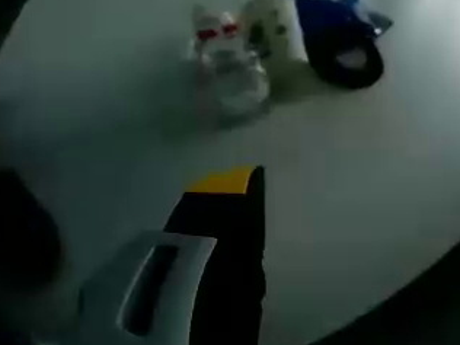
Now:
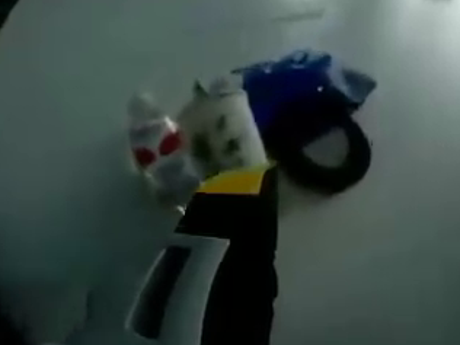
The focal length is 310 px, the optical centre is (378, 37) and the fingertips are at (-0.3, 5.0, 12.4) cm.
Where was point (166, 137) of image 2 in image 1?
[226, 25]
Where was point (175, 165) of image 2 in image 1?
[227, 52]
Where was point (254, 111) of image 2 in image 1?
[298, 16]
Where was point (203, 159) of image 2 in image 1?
[256, 41]
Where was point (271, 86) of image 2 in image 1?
[310, 8]
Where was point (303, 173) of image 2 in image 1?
[329, 72]
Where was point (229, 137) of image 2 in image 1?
[280, 23]
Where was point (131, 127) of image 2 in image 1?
[195, 18]
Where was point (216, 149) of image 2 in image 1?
[268, 32]
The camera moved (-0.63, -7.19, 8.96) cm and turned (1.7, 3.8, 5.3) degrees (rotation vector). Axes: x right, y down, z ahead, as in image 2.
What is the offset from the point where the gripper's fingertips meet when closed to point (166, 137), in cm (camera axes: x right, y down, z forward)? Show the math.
Match in image 1: (226, 25)
Lens distortion: too large to triangulate
Estimated depth ≈ 20.3 cm
Right of the camera ≈ -17.5 cm
Down from the camera ≈ 8.3 cm
Offset = (right, down, depth) − fingertips = (-17.5, 8.3, 20.3) − (-0.3, 5.0, 12.4) = (-17.2, 3.3, 7.9) cm
If I closed now, would that point be between the fingertips? no
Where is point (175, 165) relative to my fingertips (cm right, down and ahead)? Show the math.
Match in image 1: (227, 52)
Lens distortion: too large to triangulate
Estimated depth ≈ 18.9 cm
Right of the camera ≈ -15.9 cm
Down from the camera ≈ 10.0 cm
Offset = (right, down, depth) − fingertips = (-15.9, 10.0, 18.9) − (-0.3, 5.0, 12.4) = (-15.6, 5.0, 6.5) cm
If I closed now, would that point be between the fingertips? no
